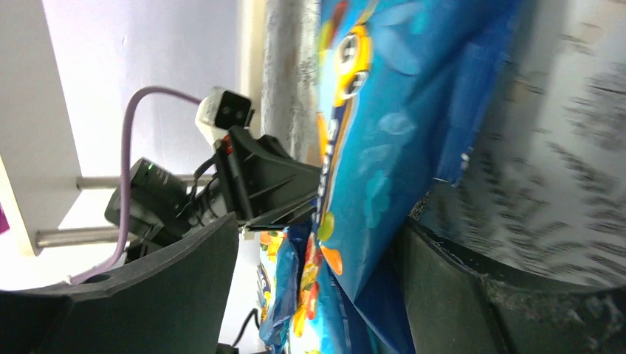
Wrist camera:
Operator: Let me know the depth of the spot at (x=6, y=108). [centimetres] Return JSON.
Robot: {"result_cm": 35.7}
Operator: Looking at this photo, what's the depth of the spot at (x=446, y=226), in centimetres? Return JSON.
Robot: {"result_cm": 16.3}
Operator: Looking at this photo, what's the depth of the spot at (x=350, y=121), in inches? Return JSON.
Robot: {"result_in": 5.6}
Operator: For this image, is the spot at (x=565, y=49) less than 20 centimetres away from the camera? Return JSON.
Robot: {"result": true}
